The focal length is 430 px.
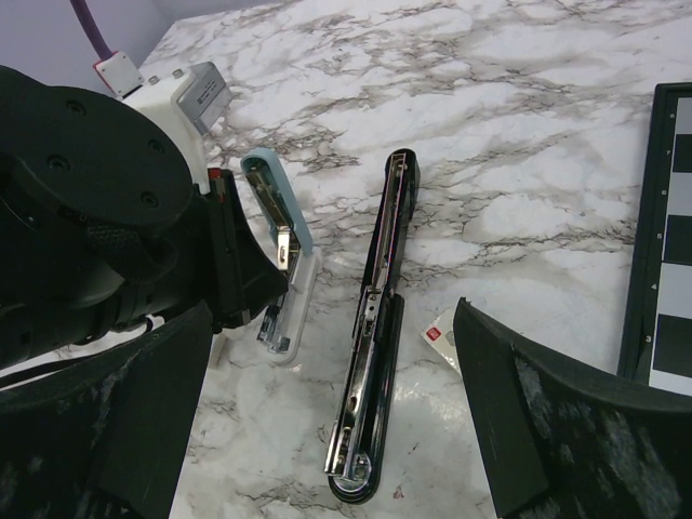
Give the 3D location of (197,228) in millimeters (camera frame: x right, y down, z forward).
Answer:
(-86, -19, 239)

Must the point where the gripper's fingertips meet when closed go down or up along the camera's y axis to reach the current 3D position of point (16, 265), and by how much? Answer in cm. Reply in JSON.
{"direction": "up", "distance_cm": 1.8}

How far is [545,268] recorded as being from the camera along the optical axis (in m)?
0.314

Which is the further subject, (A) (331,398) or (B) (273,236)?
(B) (273,236)

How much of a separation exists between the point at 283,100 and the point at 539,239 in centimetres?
37.4

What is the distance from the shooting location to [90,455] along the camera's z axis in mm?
80

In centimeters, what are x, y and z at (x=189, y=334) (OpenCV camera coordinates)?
(-4.9, 2.2, 12.9)

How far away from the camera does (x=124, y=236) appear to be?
133mm

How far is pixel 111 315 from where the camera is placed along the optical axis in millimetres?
197

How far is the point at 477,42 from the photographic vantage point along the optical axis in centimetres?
46.5

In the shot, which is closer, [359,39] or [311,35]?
[359,39]

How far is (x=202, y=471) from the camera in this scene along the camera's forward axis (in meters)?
0.338

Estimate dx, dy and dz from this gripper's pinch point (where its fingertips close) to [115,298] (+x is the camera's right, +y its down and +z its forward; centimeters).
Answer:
(-10.1, -0.3, 4.4)

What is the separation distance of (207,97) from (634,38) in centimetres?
39.2

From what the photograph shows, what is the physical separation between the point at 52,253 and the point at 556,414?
0.486ft

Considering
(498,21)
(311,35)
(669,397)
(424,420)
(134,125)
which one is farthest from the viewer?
(311,35)

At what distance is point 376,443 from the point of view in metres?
0.288

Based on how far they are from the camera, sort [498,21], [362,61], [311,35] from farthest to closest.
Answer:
[311,35] → [362,61] → [498,21]

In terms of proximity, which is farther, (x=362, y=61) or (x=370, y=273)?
(x=362, y=61)

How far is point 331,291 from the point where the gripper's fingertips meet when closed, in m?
0.227

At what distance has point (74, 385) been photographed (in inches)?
3.24

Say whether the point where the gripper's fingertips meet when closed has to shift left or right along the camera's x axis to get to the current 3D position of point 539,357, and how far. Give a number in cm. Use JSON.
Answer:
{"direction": "right", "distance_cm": 4.9}

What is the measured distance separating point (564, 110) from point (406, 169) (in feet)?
0.500

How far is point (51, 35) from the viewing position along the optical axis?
685 millimetres

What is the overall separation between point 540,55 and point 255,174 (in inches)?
12.27

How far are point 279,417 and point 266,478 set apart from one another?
1.73 inches

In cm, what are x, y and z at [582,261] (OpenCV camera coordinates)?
(17.0, 0.0, 30.6)
